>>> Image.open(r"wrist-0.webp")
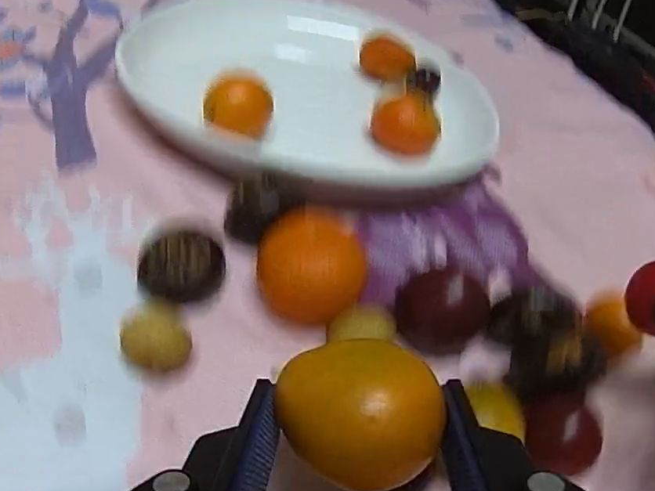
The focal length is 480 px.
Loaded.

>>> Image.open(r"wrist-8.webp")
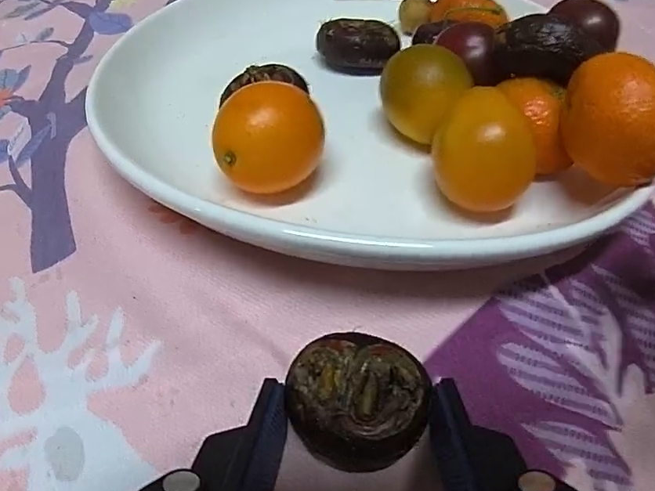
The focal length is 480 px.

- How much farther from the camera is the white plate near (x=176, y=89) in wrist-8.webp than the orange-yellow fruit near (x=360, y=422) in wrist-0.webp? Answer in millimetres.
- 109 mm.
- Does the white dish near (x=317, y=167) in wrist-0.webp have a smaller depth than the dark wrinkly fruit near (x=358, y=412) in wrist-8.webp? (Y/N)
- N.
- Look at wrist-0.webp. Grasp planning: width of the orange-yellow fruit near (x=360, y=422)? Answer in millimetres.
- 36 mm.
